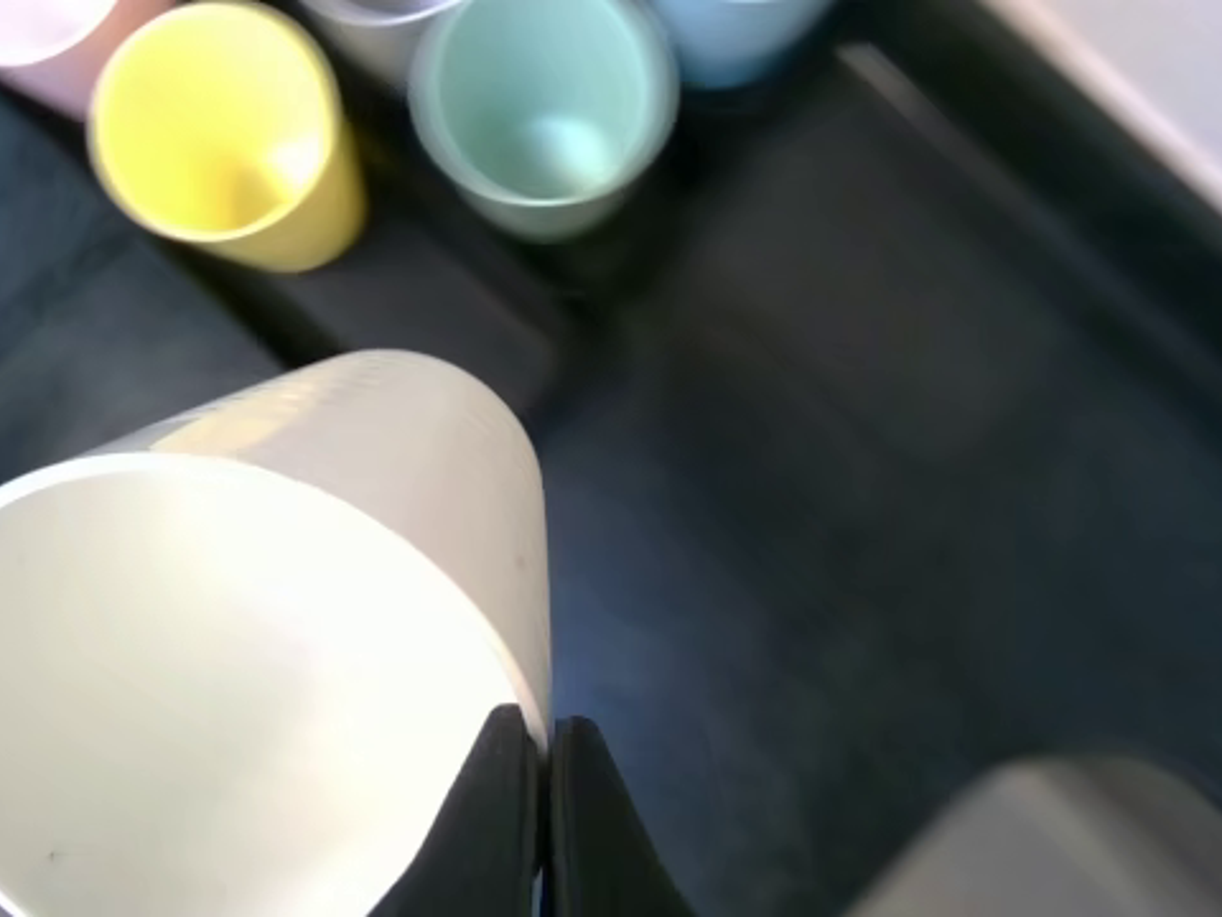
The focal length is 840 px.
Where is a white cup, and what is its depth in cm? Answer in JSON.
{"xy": [217, 627], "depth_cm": 12.9}
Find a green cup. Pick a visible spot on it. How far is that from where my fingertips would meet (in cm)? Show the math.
Where the fingertips would meet: at (540, 723), depth ≈ 9.9 cm
Green cup: at (546, 75), depth ≈ 30.1 cm
Ahead = object depth - fingertip depth = 30.1 - 9.9 = 20.2 cm
Right of the fingertips ≈ 0.3 cm
Down from the fingertips ≈ -17.2 cm
Straight-line distance = √(ahead² + right² + down²) = √(20.2² + 0.3² + (-17.2)²) = 26.5 cm
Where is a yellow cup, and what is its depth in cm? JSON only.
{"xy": [222, 151], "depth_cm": 31.0}
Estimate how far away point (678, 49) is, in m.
0.295
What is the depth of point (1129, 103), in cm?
29.5
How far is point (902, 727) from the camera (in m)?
0.327
